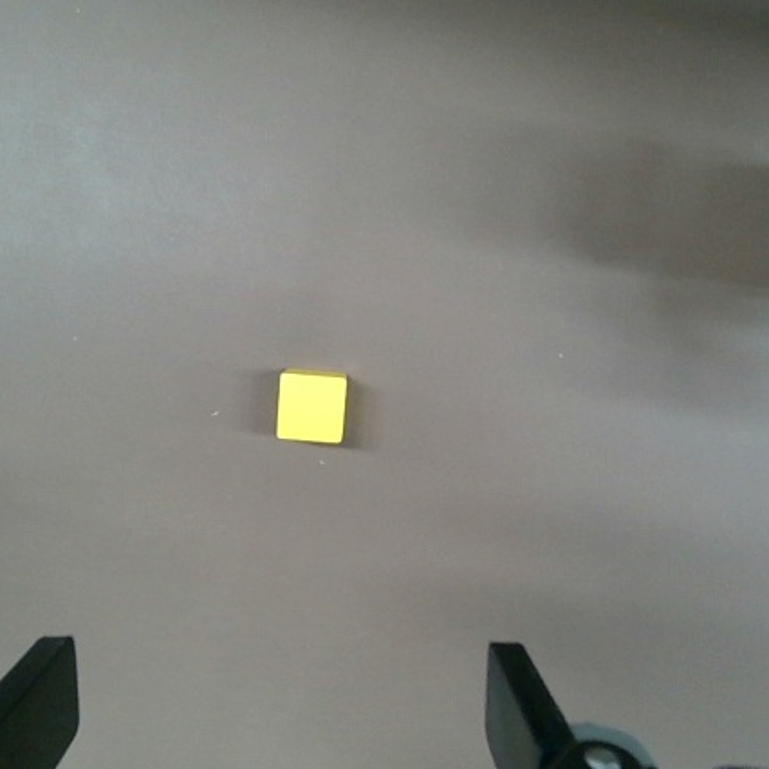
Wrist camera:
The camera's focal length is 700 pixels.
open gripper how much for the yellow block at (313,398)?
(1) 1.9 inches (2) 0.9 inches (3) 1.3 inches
1
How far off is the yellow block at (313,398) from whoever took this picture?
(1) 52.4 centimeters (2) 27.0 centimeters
1
